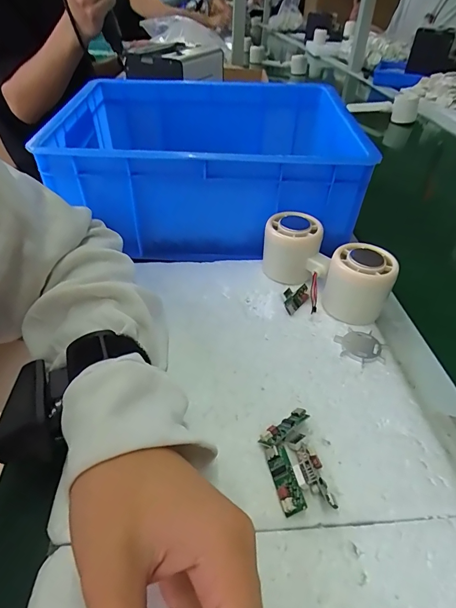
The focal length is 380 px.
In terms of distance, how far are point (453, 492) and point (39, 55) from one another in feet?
2.97

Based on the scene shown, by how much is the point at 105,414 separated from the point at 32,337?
0.13 meters

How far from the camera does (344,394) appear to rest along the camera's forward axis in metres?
0.29

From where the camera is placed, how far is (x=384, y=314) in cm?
37.6

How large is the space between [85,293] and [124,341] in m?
0.06

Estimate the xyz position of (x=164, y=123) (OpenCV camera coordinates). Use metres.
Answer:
(-0.092, -0.261, 0.554)

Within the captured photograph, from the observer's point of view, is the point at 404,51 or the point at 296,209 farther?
the point at 404,51

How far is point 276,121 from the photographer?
532 millimetres

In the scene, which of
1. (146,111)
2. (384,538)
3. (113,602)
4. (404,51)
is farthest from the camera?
(404,51)

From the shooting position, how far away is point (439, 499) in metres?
0.23

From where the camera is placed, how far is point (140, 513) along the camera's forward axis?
0.16m

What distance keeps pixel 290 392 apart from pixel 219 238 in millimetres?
196

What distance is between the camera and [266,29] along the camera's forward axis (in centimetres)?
233.1

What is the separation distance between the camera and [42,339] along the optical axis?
286 mm

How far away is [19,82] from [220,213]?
0.64 metres

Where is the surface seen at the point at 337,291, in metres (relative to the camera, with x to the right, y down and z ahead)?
(0.097, -0.011, 0.339)

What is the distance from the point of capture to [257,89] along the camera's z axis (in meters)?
0.52

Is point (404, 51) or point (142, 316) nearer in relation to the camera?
point (142, 316)

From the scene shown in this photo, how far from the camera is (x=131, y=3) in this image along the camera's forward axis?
5.293 ft

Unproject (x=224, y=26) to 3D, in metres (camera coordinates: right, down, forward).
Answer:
(-0.016, -1.221, 1.686)

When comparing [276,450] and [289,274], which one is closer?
[276,450]

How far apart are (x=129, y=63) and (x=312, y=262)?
0.51 meters

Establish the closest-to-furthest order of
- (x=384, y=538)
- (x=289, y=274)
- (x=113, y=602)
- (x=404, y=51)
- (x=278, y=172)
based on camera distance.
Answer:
(x=113, y=602) < (x=384, y=538) < (x=278, y=172) < (x=289, y=274) < (x=404, y=51)
